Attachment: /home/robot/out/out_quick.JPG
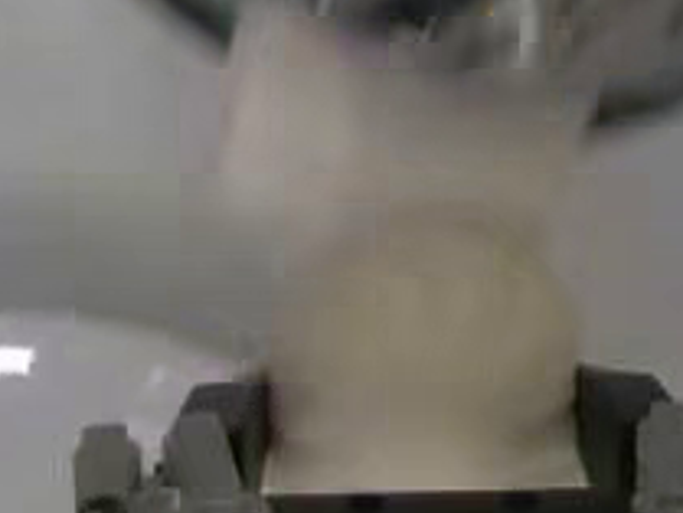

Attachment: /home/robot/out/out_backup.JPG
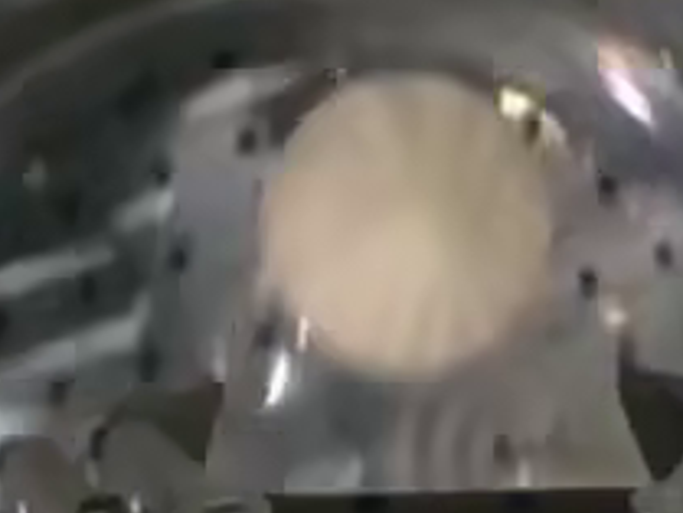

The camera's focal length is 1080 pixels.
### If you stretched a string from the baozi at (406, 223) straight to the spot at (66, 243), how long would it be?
87 mm

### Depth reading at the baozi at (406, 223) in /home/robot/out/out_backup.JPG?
264 mm

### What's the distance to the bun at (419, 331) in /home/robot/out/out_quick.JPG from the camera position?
233 mm

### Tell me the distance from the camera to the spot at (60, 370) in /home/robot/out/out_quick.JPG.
420 mm

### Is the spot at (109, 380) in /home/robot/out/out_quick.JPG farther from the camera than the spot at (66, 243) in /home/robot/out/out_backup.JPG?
yes

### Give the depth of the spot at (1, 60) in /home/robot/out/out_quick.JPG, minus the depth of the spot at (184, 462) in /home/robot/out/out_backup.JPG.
273 mm

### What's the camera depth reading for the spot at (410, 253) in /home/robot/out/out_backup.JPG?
265 mm

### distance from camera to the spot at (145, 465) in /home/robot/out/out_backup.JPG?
171 mm

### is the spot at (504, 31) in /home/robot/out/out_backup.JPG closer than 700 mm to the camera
yes

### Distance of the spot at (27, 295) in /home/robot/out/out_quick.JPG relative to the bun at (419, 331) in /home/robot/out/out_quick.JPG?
256 mm

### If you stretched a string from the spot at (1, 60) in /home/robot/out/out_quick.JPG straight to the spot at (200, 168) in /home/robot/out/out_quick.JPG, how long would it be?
93 mm

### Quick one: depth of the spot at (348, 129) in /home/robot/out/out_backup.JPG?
267 mm

